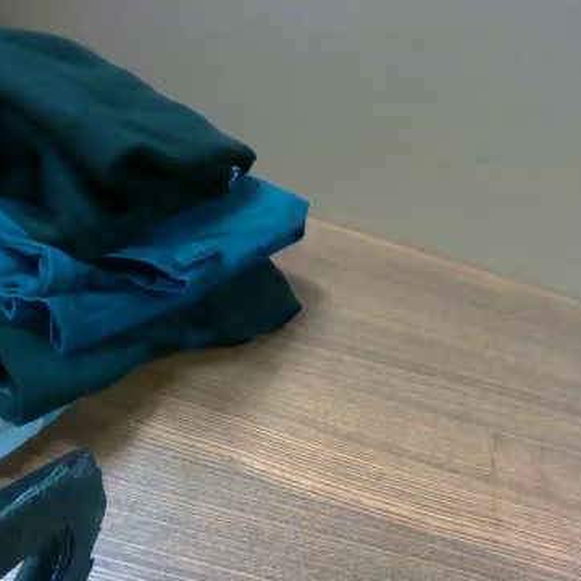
Input: Is the gap between the fingertips and the cloth located at x=34, y=126 smaller than 20 in?
Output: yes
Input: How far should I advance the hand so its fingertips are level with the blue fabric located at x=104, y=297? Tell me briefly.
Output: Estimated 7.0 in.
Input: On which side, left or right, of the fingers is the blue fabric located at x=104, y=297? Tell me briefly.
Output: Going by the photo, left.
